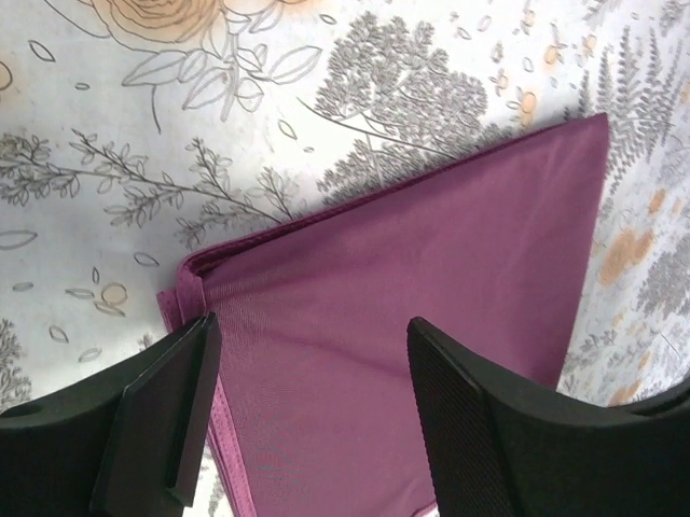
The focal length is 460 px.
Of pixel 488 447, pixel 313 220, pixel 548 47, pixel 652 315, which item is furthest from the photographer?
pixel 652 315

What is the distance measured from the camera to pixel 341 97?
163 millimetres

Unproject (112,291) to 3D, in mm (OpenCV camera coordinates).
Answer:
(-71, 10, 138)

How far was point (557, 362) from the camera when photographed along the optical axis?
0.327 metres

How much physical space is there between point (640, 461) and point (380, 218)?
14.6 cm

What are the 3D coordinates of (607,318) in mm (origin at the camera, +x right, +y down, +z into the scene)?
(219, 50, 399)

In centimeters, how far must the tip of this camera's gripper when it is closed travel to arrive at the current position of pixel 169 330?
4.8

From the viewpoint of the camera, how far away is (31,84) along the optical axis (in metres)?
0.108

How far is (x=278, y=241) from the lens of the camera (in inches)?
6.44

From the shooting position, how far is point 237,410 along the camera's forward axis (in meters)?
0.180

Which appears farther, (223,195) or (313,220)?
(313,220)

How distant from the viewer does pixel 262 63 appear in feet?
0.464

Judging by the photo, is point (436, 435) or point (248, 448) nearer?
point (436, 435)

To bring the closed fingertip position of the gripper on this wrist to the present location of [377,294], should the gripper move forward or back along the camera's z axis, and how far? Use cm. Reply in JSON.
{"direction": "forward", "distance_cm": 5.5}

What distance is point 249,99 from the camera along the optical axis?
0.470 ft

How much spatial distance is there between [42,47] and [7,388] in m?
0.095

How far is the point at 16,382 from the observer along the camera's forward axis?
12.9 centimetres

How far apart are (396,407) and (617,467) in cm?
19.7

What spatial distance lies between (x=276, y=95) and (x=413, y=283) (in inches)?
4.24

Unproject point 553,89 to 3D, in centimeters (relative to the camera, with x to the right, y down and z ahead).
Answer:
(10.4, -8.5, 23.9)

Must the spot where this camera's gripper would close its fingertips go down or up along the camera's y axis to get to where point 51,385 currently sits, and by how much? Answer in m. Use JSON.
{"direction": "down", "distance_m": 0.019}

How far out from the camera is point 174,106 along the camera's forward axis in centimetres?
13.0

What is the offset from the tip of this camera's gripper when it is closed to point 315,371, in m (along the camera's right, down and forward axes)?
(-0.002, 0.028, 0.049)

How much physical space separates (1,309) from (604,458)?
141mm

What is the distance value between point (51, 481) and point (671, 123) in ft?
1.331

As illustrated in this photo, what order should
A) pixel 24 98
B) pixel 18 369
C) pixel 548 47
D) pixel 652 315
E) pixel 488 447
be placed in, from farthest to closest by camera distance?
pixel 652 315
pixel 548 47
pixel 18 369
pixel 24 98
pixel 488 447

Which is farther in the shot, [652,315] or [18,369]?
[652,315]
